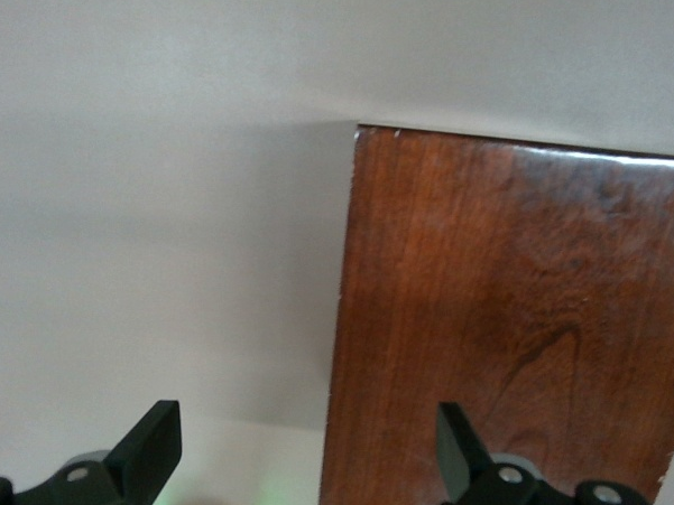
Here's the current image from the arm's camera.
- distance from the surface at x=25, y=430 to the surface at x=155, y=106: 51.8 cm.
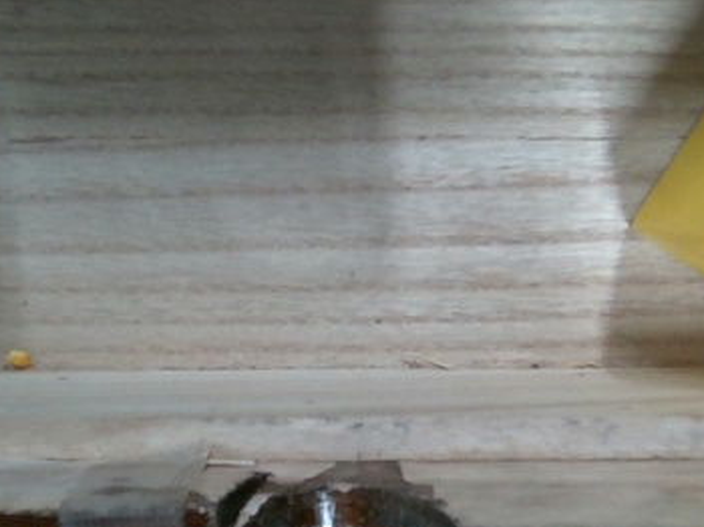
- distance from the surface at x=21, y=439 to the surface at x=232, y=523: 5.2 cm.
